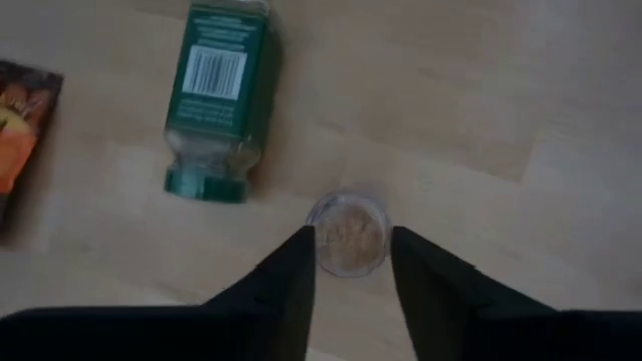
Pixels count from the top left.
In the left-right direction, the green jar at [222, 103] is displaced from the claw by 0.060 metres to the left.
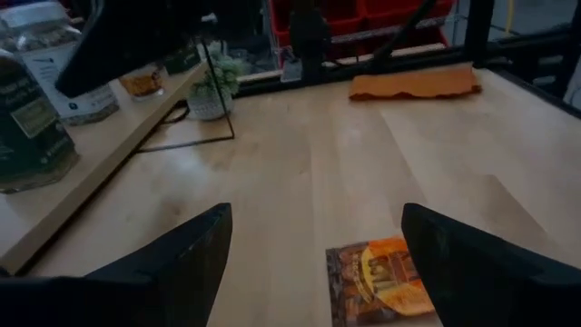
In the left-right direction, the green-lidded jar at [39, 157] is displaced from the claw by 0.178 metres to the left.
